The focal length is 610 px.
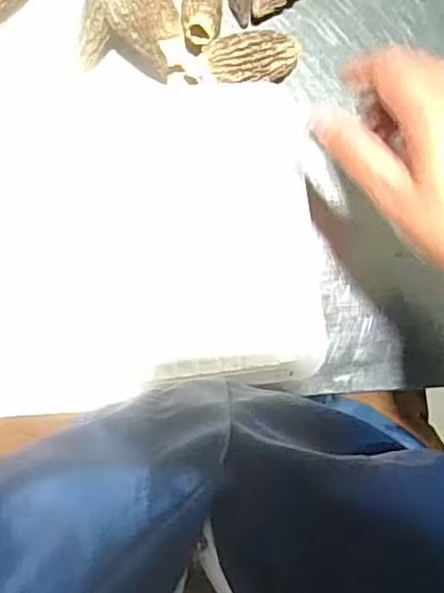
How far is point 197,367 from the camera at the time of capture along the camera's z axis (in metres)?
0.418

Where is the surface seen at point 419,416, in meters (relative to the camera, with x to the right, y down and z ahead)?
(0.165, 0.100, 0.534)

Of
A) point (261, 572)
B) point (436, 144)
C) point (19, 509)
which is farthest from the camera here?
point (436, 144)

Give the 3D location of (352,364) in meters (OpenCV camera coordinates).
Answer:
(0.094, 0.049, 0.456)

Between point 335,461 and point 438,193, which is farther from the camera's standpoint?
point 438,193

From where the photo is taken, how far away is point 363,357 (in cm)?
45.8

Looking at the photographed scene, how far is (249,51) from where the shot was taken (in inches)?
16.48

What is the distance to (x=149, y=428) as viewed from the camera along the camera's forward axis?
252 millimetres

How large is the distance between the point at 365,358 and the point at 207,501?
0.264 m

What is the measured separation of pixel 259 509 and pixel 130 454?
0.055 m

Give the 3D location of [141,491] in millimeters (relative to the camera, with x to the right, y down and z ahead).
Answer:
(-29, 70, 223)

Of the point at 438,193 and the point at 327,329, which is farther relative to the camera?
the point at 327,329

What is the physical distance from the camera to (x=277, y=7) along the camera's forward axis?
0.440 meters

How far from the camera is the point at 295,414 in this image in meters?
0.300

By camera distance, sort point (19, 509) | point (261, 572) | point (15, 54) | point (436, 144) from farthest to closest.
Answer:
point (15, 54)
point (436, 144)
point (19, 509)
point (261, 572)

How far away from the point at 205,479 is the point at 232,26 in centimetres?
34.3

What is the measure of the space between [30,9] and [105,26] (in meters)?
0.096

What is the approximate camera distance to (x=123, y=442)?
0.810 ft

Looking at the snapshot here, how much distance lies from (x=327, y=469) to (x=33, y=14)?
400mm

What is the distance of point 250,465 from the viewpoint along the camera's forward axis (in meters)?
0.229

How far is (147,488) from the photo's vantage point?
22.4 cm

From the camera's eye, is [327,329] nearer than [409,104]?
No

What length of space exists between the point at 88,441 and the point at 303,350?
23.5cm
